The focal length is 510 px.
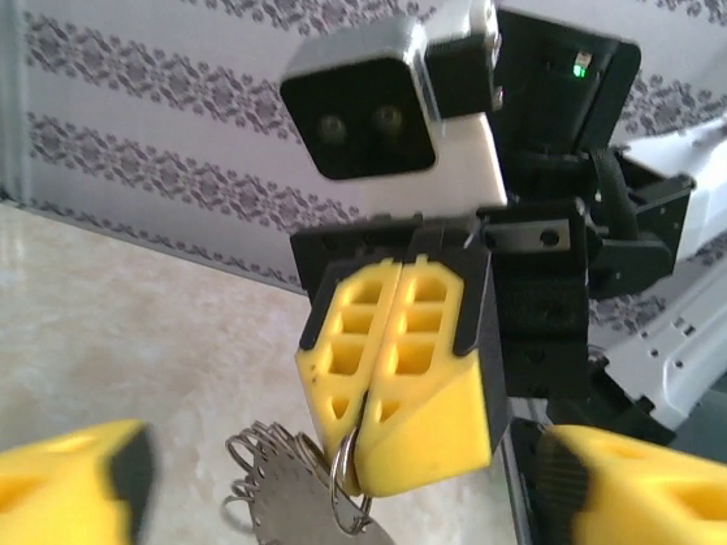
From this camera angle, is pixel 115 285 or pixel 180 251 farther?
pixel 180 251

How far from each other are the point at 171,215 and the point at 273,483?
0.685 meters

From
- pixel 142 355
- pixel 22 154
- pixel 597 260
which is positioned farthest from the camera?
pixel 22 154

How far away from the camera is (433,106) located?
150 millimetres

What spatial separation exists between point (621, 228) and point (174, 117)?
60.4 cm

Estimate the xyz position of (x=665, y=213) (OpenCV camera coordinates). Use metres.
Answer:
(0.151, -0.029, 0.259)

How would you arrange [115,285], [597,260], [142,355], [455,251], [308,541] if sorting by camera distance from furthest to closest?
[115,285]
[142,355]
[597,260]
[455,251]
[308,541]

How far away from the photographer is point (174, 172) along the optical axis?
28.18 inches

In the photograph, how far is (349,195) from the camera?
0.705 m

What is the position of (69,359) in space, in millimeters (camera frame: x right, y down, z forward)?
(-281, 83, 477)

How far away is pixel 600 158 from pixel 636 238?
1.73 inches

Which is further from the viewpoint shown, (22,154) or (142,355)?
(22,154)

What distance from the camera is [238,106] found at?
2.175 ft

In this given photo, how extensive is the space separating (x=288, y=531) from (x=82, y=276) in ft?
1.826

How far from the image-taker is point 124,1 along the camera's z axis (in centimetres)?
61.5

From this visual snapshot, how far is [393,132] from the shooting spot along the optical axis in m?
0.154

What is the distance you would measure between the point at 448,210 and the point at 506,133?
0.065 metres

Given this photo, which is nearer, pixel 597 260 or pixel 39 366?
pixel 597 260

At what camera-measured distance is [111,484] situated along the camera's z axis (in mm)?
82

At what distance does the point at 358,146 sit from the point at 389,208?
0.103 ft

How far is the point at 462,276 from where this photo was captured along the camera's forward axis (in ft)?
0.474

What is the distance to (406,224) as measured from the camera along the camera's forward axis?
0.578 ft

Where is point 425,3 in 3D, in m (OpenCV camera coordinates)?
(0.072, -0.312, 0.586)
